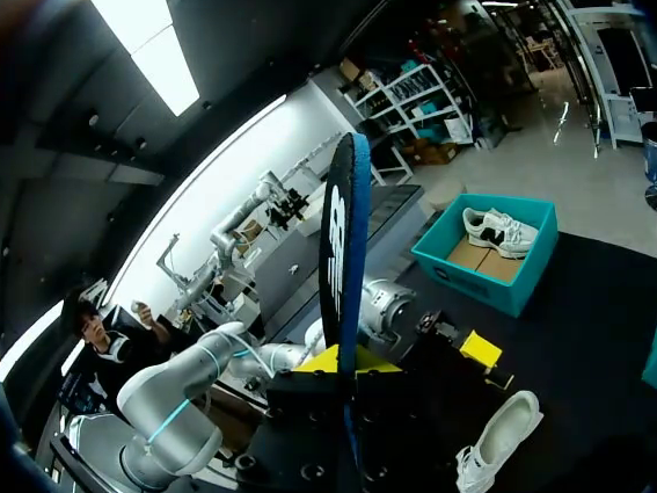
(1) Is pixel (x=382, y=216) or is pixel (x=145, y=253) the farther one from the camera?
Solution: pixel (x=145, y=253)
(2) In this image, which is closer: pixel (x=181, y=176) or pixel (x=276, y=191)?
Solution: Pixel (x=276, y=191), by the look of it.
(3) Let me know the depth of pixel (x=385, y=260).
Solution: 1.38 meters.
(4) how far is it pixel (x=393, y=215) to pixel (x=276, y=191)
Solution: That's roughly 0.77 meters.
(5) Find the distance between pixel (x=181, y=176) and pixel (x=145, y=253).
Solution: ~1.70 meters
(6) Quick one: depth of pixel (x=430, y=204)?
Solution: 1.74 meters.
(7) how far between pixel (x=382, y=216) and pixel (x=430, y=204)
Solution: It's about 0.58 meters.
